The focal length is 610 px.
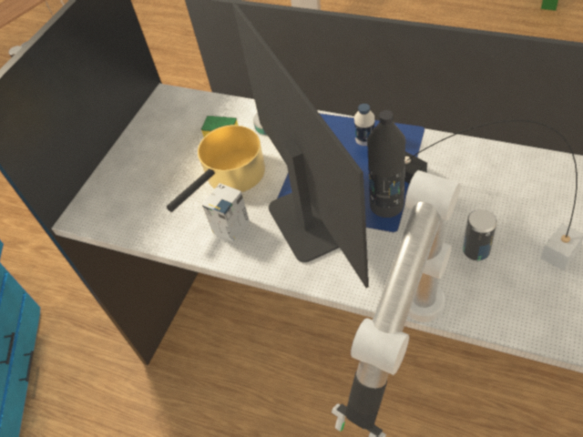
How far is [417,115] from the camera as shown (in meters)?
2.080

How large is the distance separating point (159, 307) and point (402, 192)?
1.187 m

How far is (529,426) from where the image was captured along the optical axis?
200.3 cm

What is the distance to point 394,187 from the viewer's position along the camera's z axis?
146.0cm

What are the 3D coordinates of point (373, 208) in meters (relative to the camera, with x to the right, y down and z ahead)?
(0.210, -0.024, 1.549)

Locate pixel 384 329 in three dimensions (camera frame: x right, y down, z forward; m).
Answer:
(0.156, 0.185, 1.016)

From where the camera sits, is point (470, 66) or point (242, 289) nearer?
point (470, 66)

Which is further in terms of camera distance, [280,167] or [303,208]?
[280,167]

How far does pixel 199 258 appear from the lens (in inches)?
60.88

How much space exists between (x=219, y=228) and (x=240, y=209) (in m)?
0.070

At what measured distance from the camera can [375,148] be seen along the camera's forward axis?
137.3cm

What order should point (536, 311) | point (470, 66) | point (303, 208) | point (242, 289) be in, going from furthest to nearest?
point (242, 289) → point (470, 66) → point (303, 208) → point (536, 311)

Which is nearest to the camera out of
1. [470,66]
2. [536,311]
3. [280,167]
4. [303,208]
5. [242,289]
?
[536,311]

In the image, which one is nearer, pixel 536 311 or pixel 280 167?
pixel 536 311

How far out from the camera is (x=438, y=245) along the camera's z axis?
3.814 ft

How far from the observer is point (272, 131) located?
155.0 centimetres

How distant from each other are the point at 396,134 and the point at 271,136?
1.230 ft

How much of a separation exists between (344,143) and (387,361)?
85.8 cm

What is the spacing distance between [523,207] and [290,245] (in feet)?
1.949

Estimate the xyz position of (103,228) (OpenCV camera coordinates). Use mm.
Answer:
(-498, 28, 1646)

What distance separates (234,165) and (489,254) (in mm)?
733

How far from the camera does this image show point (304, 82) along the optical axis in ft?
7.075

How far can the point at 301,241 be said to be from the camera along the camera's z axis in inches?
60.02
